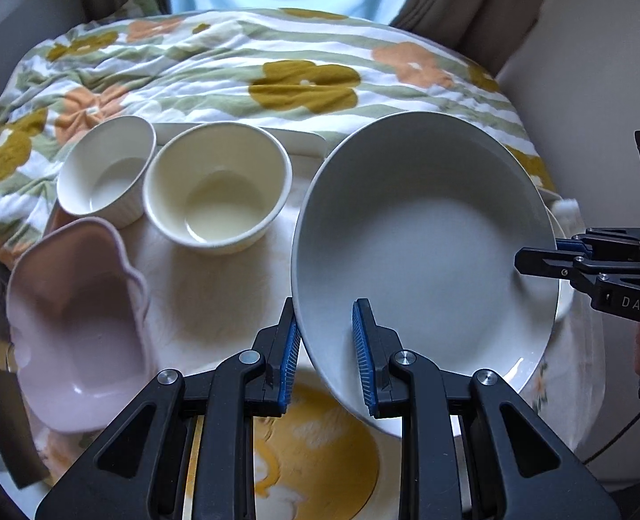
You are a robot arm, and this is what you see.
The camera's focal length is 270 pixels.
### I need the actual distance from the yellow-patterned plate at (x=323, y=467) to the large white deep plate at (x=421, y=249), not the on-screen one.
Roughly 7.6 inches.

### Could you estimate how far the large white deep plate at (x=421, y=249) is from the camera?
Roughly 5.9 inches.

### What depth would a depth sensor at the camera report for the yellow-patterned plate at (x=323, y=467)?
Roughly 7.1 inches.

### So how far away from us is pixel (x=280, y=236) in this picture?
Roughly 10.0 inches.

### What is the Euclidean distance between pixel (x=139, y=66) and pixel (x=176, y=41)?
Roughly 6.6 inches.

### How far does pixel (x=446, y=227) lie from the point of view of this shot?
Roughly 6.1 inches.

